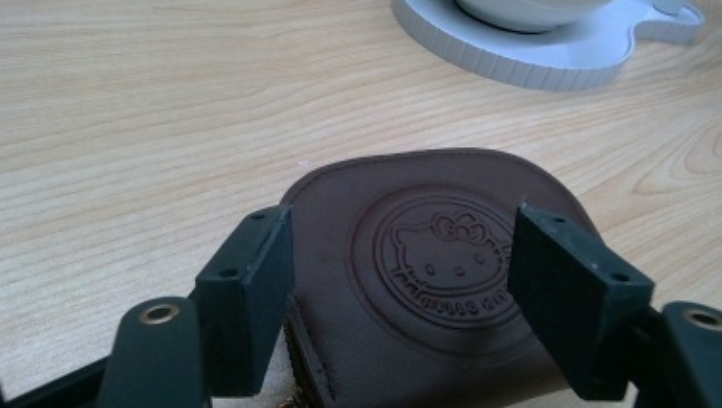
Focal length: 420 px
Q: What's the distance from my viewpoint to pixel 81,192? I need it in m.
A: 0.154
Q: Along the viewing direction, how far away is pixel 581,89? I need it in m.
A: 0.258
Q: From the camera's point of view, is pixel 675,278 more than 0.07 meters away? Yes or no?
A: Yes
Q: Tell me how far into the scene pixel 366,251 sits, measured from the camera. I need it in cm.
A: 12.5
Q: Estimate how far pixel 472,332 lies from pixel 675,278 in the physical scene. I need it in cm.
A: 11.5
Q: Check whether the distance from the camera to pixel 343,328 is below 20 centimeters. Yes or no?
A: Yes
